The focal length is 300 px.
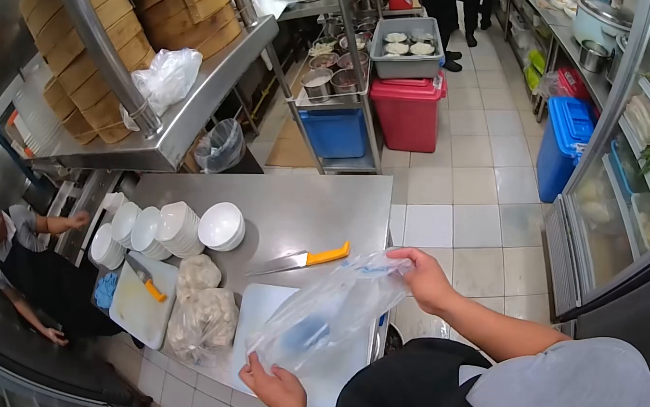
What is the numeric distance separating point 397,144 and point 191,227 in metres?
1.50

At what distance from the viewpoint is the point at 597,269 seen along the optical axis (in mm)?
813

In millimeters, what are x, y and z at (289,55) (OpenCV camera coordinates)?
(-443, -1605, 2980)

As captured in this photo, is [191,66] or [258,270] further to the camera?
[258,270]

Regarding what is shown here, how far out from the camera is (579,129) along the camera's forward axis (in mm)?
1087

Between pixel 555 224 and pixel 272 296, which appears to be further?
pixel 555 224

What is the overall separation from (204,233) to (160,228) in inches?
6.80

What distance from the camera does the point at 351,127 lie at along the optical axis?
5.629 feet

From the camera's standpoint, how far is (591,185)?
36.09 inches

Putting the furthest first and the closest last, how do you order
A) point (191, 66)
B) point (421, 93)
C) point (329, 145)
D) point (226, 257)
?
point (329, 145) > point (421, 93) > point (226, 257) > point (191, 66)

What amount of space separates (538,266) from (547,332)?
1.35 meters

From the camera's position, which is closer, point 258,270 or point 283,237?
point 258,270

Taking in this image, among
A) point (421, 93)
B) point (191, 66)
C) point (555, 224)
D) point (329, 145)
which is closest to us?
point (191, 66)

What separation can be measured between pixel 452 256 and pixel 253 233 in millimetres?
1158

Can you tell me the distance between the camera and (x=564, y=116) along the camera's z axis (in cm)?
115.3

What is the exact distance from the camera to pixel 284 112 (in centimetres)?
272.2

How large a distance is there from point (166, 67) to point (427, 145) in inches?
75.20

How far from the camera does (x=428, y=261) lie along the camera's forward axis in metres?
0.53

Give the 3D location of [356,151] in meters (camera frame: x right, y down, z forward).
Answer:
(0.201, -0.329, 1.877)

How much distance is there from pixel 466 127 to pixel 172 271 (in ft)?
6.84

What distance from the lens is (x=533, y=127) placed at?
1.82 meters

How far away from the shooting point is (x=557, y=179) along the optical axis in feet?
4.21

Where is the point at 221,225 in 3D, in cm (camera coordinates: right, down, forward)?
(-36.7, 8.3, 100.4)
